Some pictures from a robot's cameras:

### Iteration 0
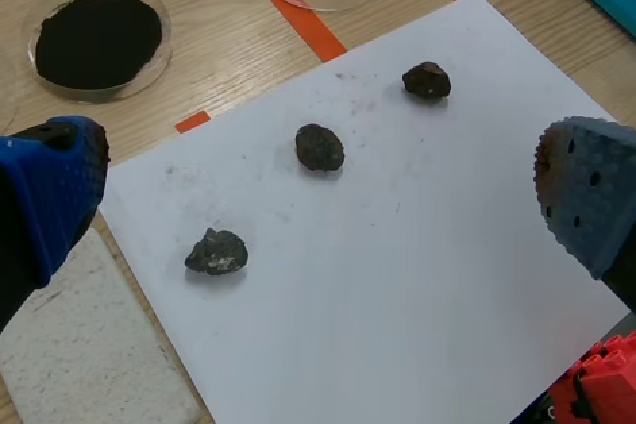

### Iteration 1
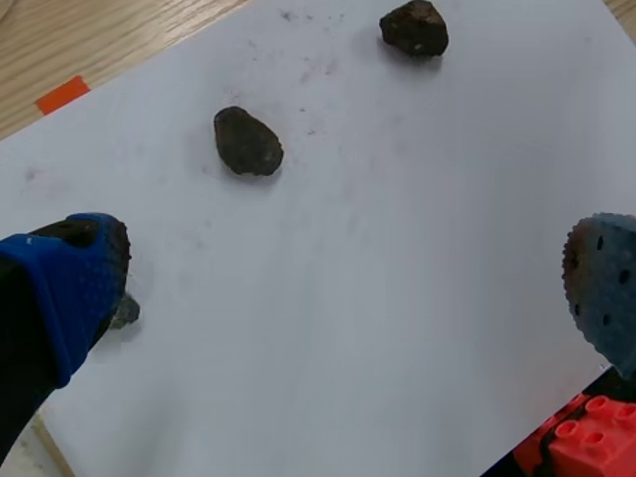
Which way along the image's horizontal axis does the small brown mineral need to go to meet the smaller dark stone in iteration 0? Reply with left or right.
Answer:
left
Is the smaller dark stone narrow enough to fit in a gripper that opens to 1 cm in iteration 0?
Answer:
no
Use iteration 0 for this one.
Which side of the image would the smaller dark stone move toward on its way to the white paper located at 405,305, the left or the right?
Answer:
right
